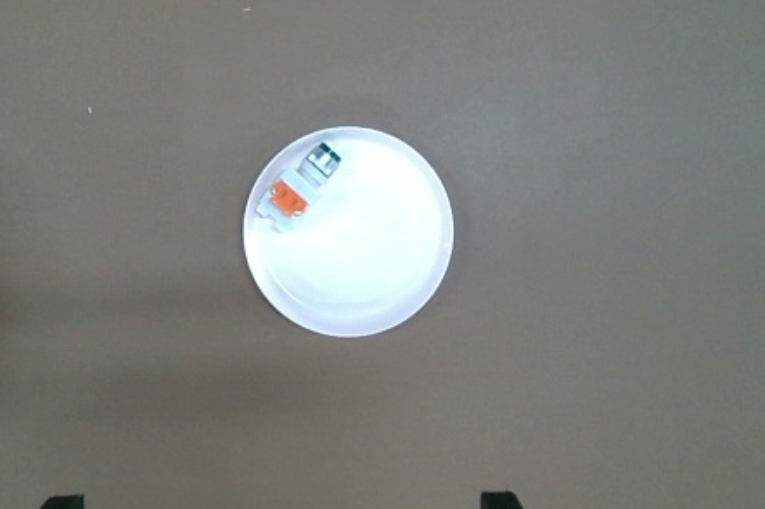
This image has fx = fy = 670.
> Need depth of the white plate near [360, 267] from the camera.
around 60.7 centimetres
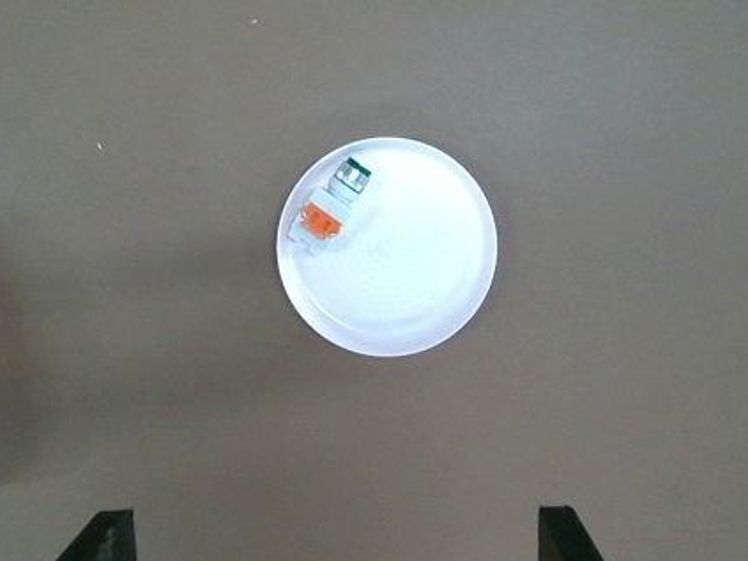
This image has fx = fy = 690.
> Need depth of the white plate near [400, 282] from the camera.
around 59.3 centimetres
